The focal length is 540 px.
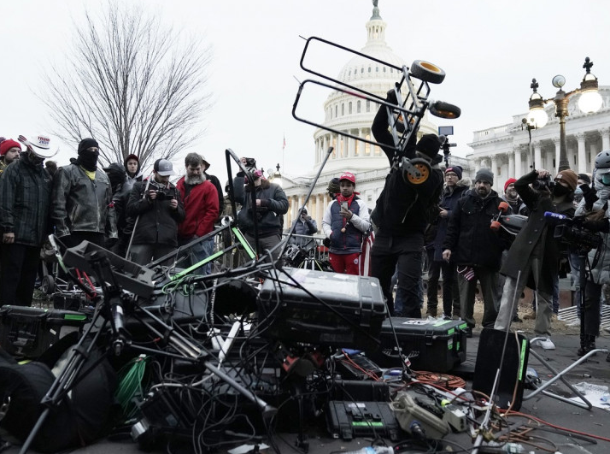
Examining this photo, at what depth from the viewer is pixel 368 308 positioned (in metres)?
2.92

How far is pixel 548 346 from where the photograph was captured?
19.3ft

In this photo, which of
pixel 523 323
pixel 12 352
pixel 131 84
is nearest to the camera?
pixel 12 352

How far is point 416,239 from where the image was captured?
16.5 ft

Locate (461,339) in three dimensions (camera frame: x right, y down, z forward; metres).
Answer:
(1.32, 0.95, 4.56)

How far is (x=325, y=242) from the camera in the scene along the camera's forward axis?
759cm

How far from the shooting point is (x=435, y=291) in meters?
8.22

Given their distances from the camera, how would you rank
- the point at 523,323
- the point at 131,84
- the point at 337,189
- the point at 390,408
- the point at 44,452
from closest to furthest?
the point at 44,452 < the point at 390,408 < the point at 523,323 < the point at 337,189 < the point at 131,84

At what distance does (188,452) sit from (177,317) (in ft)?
3.05

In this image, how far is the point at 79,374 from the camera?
282 centimetres

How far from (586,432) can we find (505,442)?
2.33 ft

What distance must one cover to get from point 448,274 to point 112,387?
5.73 metres

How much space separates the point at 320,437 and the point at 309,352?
1.53 feet

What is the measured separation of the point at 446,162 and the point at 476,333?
338cm

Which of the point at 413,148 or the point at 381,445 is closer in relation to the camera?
the point at 381,445

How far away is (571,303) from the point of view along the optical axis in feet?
33.8

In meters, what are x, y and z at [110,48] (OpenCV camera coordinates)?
(-5.94, -5.46, 16.33)

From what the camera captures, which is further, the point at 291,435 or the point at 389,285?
the point at 389,285

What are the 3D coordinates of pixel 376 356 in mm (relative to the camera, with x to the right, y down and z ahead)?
(590, 1066, 4467)

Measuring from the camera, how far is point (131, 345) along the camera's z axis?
2678 mm

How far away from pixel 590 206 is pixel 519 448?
13.1 ft

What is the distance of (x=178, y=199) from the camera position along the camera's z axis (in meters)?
6.83

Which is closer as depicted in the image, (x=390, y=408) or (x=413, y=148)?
(x=390, y=408)
